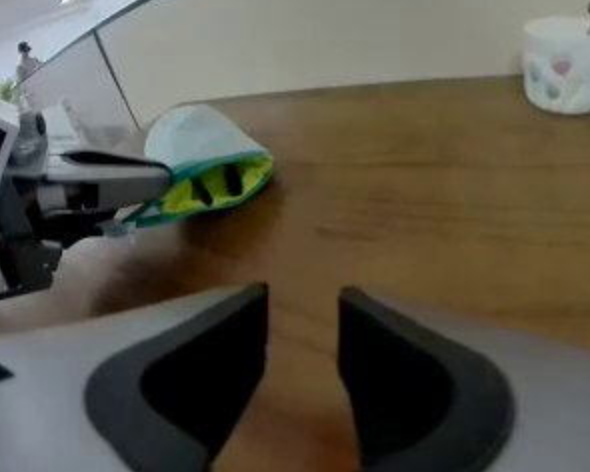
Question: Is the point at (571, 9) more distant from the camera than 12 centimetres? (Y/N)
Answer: Y

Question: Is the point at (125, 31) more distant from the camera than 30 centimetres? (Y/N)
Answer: Y

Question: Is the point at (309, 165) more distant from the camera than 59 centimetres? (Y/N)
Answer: N

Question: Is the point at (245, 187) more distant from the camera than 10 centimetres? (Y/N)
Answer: Y

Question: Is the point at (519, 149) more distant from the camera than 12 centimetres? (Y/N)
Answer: Y

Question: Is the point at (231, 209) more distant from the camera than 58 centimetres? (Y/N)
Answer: N

